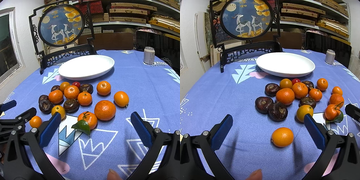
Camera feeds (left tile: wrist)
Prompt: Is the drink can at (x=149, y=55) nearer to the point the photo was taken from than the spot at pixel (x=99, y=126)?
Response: no

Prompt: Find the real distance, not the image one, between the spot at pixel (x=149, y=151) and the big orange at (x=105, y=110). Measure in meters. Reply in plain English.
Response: 0.121 metres or so.

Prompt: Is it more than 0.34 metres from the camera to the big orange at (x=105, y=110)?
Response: no

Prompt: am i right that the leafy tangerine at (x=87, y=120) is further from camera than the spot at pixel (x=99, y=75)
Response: no

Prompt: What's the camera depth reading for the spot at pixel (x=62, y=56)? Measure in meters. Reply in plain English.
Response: It's 0.520 metres away.

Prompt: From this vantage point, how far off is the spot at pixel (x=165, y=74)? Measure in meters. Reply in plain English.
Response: It's 0.264 metres away.

